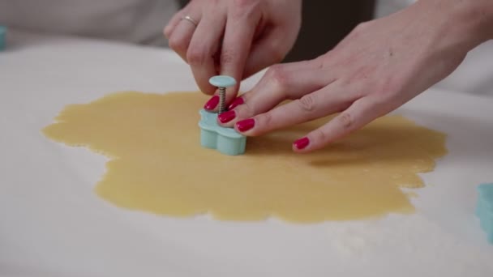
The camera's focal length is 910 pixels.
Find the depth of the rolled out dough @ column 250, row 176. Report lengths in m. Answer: about 0.640 metres
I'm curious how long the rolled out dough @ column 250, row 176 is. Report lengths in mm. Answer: about 275 millimetres
